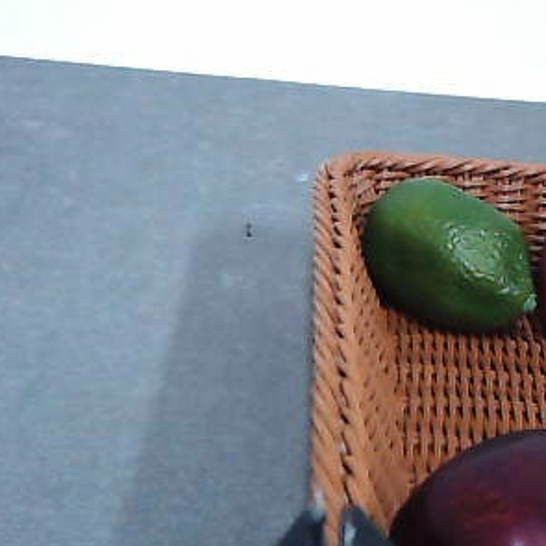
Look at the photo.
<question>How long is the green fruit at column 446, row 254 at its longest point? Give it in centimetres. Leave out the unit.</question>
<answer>8.0</answer>
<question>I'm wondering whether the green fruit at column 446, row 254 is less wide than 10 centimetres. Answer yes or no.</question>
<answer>Yes</answer>
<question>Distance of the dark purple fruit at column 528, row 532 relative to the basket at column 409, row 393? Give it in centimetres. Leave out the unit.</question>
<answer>13.8</answer>
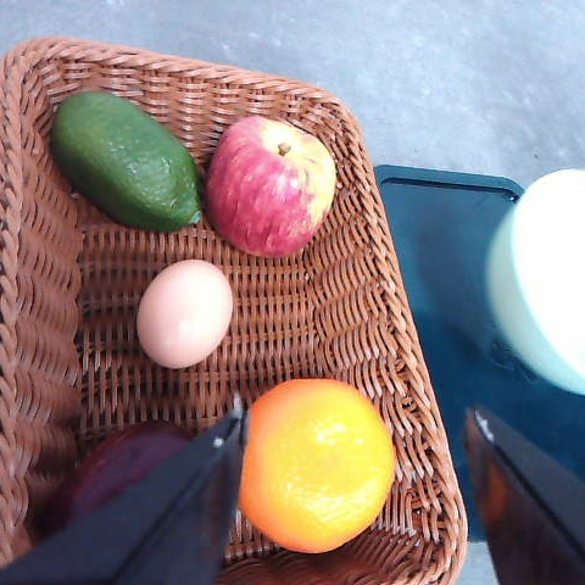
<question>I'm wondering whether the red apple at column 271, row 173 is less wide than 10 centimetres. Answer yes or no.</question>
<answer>Yes</answer>
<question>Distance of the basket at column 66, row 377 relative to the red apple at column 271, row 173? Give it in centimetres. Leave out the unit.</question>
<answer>13.8</answer>
